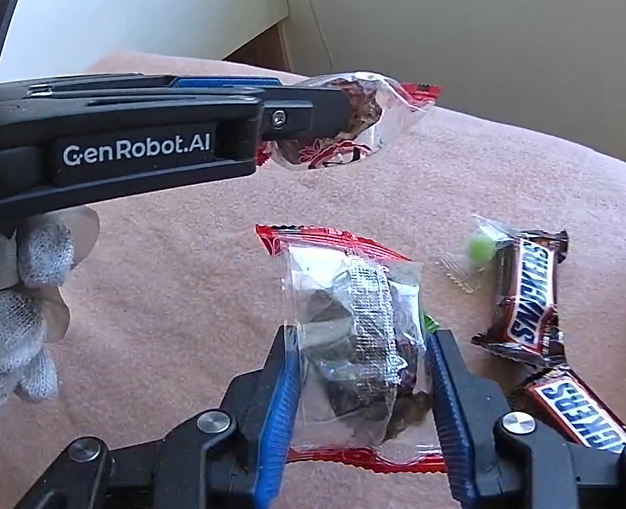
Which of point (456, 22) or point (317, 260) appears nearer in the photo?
point (317, 260)

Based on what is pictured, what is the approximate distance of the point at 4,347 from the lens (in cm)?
10.3

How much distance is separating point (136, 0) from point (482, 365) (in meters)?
0.60

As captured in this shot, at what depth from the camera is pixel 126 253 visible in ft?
0.82

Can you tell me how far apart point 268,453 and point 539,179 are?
0.750ft

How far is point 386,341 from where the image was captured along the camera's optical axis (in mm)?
108

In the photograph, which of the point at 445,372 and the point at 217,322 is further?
the point at 217,322

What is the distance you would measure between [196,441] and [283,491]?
104mm

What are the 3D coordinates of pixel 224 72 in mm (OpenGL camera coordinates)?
(-84, 165, -369)

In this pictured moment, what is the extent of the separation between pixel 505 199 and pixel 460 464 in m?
0.19

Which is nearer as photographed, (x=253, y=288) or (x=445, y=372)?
(x=445, y=372)

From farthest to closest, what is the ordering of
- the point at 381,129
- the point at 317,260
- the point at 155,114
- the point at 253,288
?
the point at 253,288
the point at 381,129
the point at 317,260
the point at 155,114

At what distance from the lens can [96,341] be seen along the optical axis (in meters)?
0.21

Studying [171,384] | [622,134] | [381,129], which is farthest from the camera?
[622,134]

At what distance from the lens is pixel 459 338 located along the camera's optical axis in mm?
186

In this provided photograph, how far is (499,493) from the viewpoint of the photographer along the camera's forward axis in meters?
0.06

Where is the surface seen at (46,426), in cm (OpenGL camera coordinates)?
(-14.3, -9.2, -18.5)

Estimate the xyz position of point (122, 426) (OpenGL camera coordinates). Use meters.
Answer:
(-0.093, -0.083, -0.183)

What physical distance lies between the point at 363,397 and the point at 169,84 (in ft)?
0.42

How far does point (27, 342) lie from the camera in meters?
0.11

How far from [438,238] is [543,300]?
2.79 inches

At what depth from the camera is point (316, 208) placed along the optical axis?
25.0 centimetres

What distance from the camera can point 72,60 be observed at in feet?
1.50
